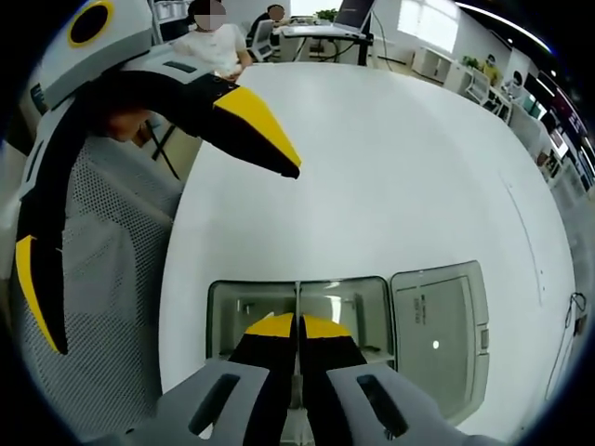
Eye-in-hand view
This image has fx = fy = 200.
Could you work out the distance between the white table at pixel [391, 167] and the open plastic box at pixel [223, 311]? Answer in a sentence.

Going straight from the white table at pixel [391, 167] to the open plastic box at pixel [223, 311] covers 9.5 inches.

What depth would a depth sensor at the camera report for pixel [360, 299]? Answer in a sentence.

Pixel [360, 299] sits 6.0 inches from the camera.

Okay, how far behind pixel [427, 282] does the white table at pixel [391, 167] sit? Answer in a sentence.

Behind pixel [427, 282], at a greater camera distance, sits the white table at pixel [391, 167], by 3.7 inches.

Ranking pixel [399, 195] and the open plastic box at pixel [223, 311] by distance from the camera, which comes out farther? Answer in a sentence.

Seen from the camera, of pixel [399, 195] and the open plastic box at pixel [223, 311] the further one is pixel [399, 195].

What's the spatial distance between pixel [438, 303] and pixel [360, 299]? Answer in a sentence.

Pixel [438, 303] and pixel [360, 299] are 2.7 inches apart.

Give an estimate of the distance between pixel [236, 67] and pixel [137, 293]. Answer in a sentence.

The real-world distance between pixel [236, 67] and pixel [137, 293] is approximately 47.3 inches.

